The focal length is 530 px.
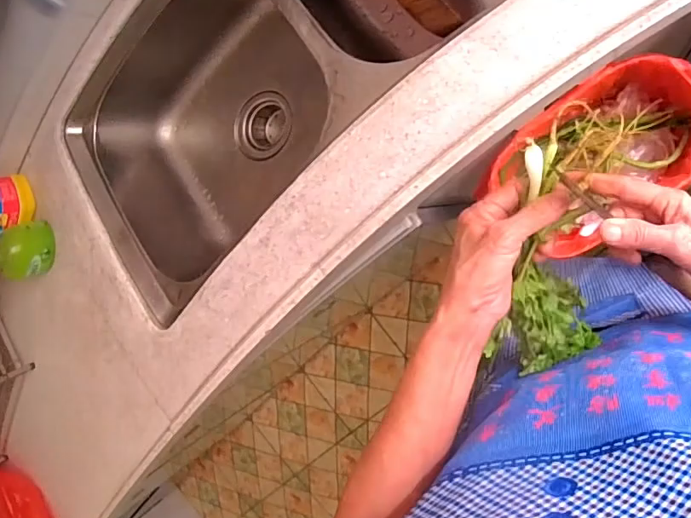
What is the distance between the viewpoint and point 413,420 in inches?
13.71

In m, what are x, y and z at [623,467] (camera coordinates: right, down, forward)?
(0.132, 0.101, 0.213)

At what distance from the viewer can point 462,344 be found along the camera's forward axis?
352 millimetres

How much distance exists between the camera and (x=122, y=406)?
750 millimetres

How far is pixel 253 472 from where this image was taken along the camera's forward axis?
1.72 metres

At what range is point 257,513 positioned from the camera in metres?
1.77

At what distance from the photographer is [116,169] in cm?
86.9

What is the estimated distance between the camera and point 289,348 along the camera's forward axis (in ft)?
4.96

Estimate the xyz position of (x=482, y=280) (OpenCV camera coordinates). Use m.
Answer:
(0.092, 0.014, 0.346)

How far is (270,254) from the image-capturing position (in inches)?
22.65

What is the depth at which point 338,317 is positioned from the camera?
4.712 ft

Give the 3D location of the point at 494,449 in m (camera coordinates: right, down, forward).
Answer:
(0.085, 0.111, 0.283)
